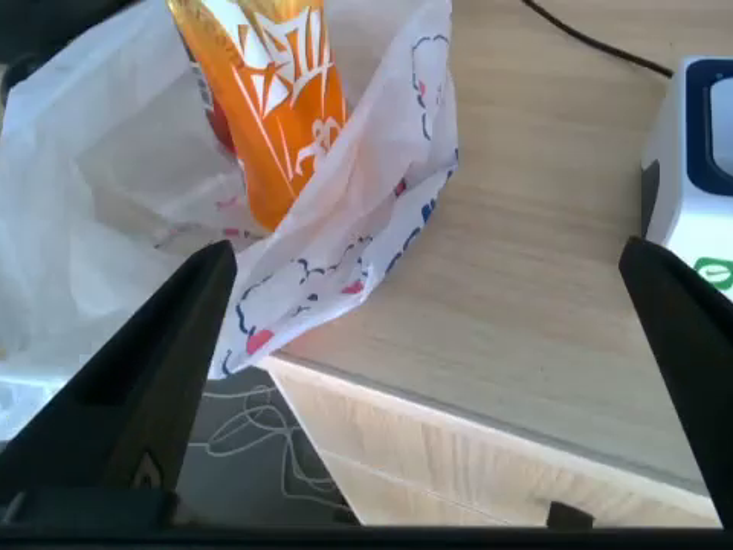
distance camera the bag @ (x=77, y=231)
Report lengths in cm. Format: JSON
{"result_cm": 27.1}

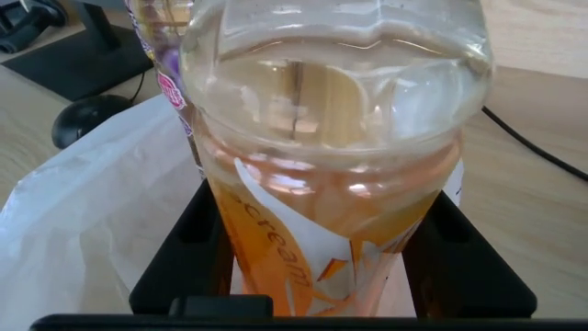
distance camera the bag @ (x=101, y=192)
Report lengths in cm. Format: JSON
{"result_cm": 17.1}

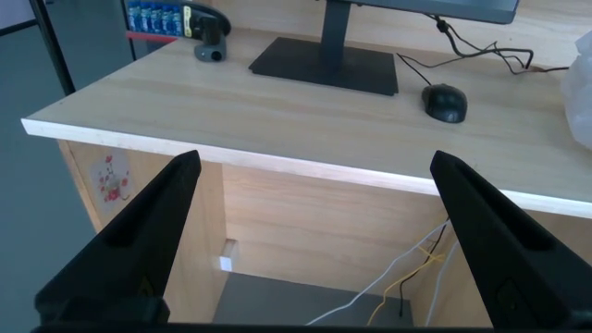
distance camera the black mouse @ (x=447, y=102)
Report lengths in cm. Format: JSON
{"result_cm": 37.0}

